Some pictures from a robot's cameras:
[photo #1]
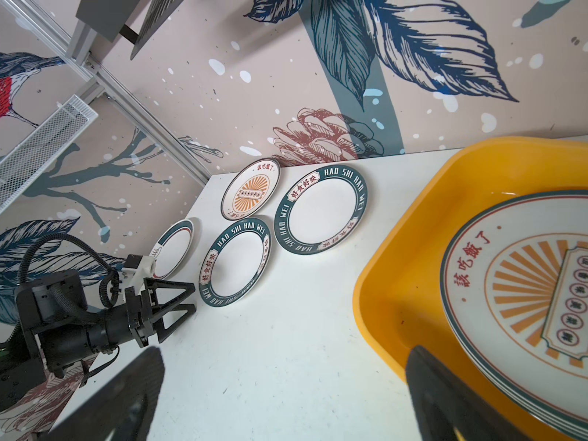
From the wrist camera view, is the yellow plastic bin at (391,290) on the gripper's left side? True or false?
False.
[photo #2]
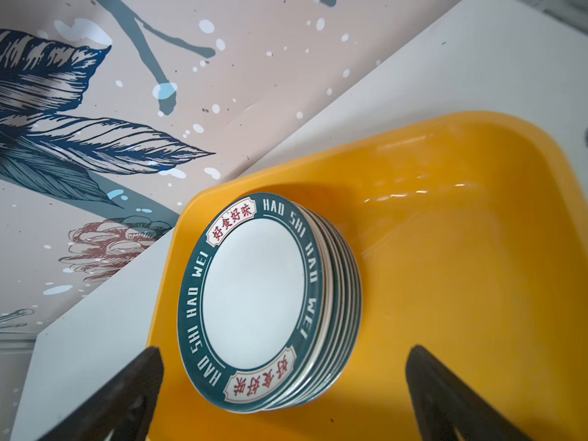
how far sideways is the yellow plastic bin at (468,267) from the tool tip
14.5 centimetres to the right.
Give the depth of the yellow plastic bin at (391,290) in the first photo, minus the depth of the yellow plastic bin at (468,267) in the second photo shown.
9.3 centimetres.
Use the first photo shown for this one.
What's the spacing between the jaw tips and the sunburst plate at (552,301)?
24.7 centimetres.
